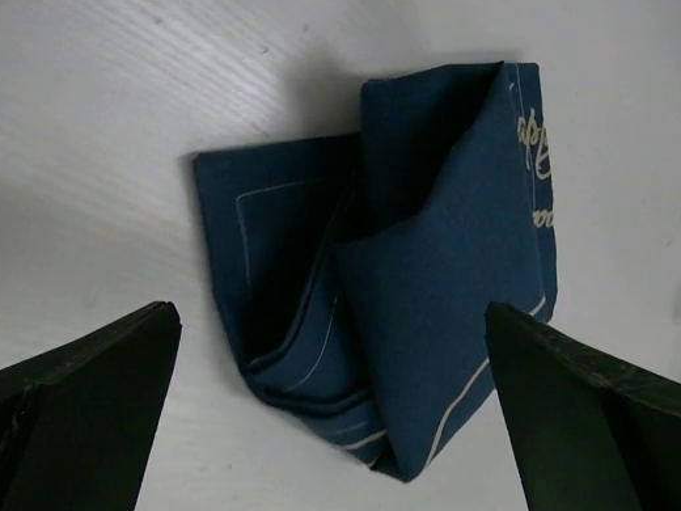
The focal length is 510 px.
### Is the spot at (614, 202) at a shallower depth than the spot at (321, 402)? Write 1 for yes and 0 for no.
0

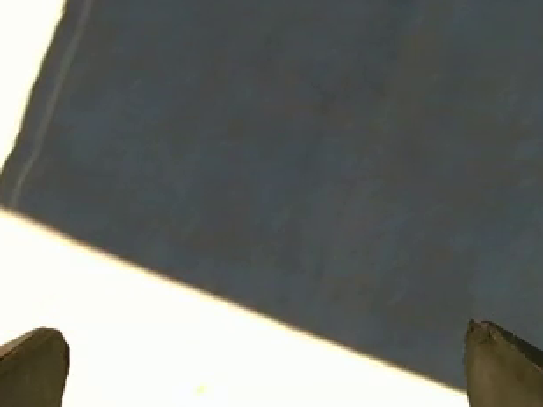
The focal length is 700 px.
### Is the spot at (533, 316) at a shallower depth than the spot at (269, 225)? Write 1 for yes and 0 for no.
1

